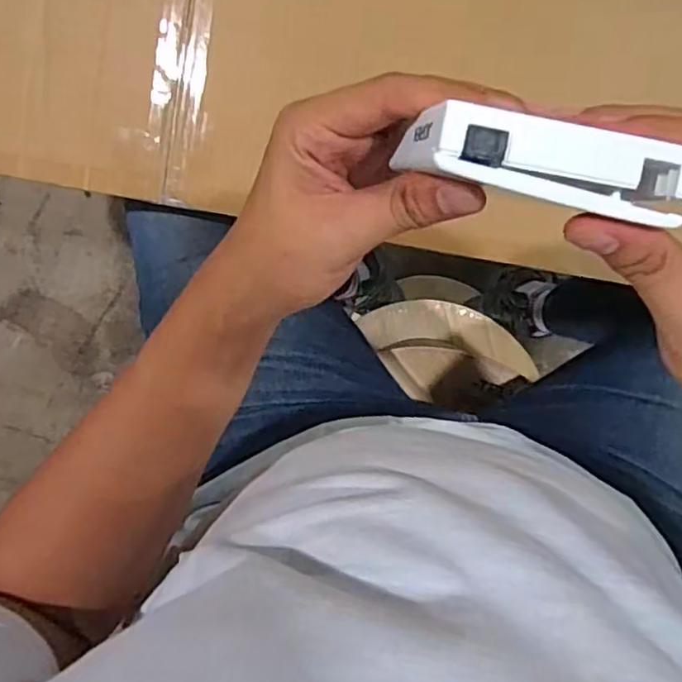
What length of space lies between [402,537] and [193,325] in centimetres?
14.0

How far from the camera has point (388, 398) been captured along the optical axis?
574 mm

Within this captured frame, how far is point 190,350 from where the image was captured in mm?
311

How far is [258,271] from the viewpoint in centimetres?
27.8

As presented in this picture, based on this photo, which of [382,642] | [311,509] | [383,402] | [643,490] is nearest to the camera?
[382,642]

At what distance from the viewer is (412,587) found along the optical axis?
0.288 m

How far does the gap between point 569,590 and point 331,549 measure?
105 millimetres

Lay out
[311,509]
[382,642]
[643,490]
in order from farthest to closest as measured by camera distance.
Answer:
[643,490]
[311,509]
[382,642]

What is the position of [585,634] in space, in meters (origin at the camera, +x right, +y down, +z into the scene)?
(0.095, 0.113, 0.269)

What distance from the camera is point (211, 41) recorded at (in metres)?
0.523

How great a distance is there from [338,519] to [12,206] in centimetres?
129.8

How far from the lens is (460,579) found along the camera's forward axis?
0.291 m

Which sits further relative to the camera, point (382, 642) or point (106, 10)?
point (106, 10)

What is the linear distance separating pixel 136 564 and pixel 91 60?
425mm

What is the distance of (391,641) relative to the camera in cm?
24.7

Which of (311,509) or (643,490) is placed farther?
(643,490)

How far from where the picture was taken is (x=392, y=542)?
1.010 feet

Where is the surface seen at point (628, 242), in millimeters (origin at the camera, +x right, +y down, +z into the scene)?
(97, -35, 216)

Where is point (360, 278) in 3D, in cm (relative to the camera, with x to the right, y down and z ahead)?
(3.0, -11.3, 107.5)

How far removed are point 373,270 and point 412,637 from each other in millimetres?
864

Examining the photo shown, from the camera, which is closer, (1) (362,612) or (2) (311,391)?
(1) (362,612)

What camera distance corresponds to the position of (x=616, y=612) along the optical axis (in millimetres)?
282

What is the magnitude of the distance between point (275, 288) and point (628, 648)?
0.200 m
